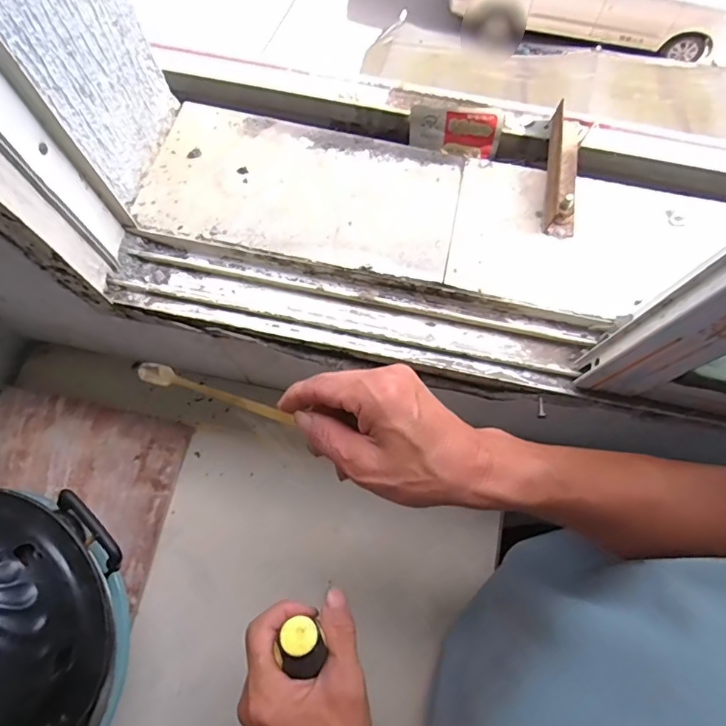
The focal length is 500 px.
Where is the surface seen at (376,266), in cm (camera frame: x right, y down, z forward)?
(1.2, -8.2, 42.2)

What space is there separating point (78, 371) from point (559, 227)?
22.04 inches

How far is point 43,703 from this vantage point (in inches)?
15.05

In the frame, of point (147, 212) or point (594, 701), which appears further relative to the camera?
point (147, 212)

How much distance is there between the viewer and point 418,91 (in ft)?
1.638

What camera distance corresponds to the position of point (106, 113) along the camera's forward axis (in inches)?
15.15

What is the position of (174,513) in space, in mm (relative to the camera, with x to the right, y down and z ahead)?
(-210, 168, 557)

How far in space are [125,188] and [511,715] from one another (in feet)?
1.579

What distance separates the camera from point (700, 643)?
0.720ft

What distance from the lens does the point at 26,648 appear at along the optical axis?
370 mm

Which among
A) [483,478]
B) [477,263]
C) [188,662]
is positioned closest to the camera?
[483,478]

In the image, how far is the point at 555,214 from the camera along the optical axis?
0.429m

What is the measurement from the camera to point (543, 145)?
48.4 centimetres

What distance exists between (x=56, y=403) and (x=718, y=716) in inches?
24.99

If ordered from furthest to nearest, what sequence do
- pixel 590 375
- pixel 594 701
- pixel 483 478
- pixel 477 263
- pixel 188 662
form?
pixel 188 662
pixel 477 263
pixel 590 375
pixel 483 478
pixel 594 701

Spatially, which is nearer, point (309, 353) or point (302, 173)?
point (309, 353)

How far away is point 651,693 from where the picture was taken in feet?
0.717

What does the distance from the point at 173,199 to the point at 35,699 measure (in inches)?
16.05

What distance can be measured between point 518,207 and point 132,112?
1.126 ft

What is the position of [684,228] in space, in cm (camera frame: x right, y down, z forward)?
(29.2, -12.1, 45.1)

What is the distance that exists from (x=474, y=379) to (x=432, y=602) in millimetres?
287

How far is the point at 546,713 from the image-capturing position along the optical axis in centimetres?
26.9
